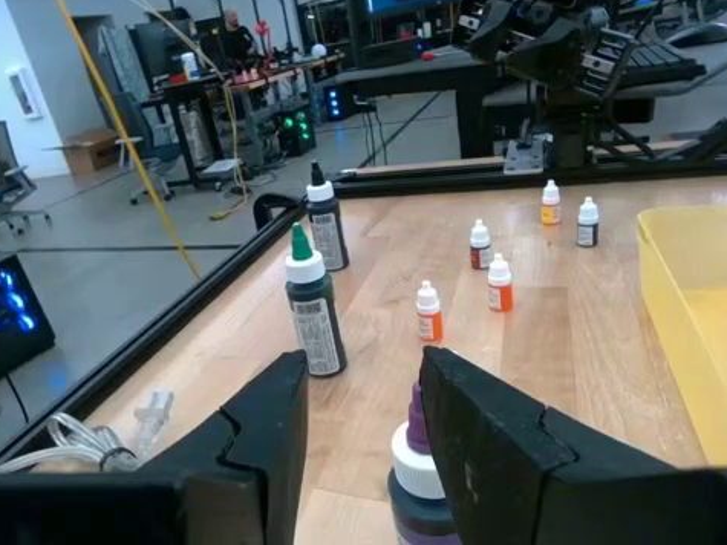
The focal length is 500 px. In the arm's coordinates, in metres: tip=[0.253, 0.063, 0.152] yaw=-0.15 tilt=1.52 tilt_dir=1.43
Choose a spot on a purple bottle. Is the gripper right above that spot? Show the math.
Purple bottle: pixel (421, 512)
Where the gripper would land: below the image
Gap right in the image ≈ 0.015 m
Gap up in the image ≈ 0.061 m
Image right, in the arm's axes = (cos(yaw), sin(yaw)) = (cos(-0.15), sin(-0.15)) = (0.989, -0.149)
Image up, in the arm's axes = (-sin(yaw), cos(yaw)) = (0.149, 0.989)
Move = gap right × image right + gap up × image up = 0.015 × (0.989, -0.149) + 0.061 × (0.149, 0.989) = (0.024, 0.058) m
New position = tip + move = (0.253, 0.063) + (0.024, 0.058) = (0.277, 0.121) m
Distance to move = √(0.024² + 0.058²) = 0.063 m
Lined up (within 0.02 m)? 0.063 ≥ 0.02, so no
